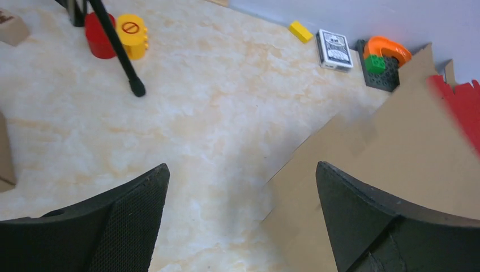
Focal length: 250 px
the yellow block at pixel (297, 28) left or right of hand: Right
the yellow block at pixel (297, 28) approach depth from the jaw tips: 42 cm
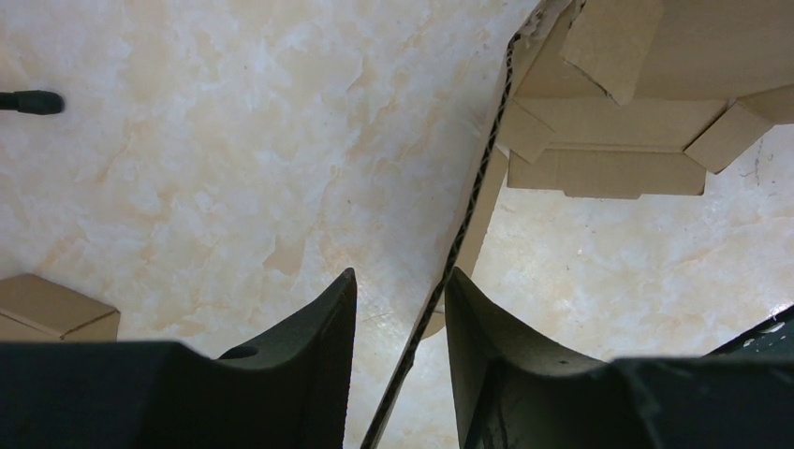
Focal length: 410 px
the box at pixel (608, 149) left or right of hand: Right
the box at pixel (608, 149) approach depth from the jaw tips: 13 cm
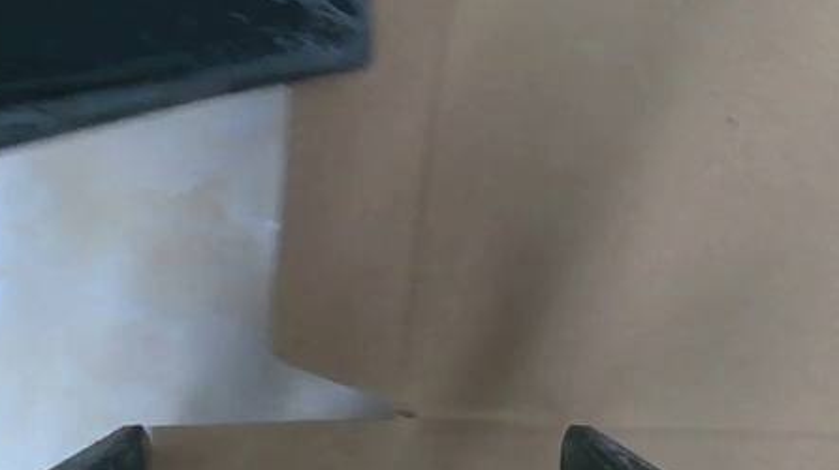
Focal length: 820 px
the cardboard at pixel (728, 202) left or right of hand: Right
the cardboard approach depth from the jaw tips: 6 cm
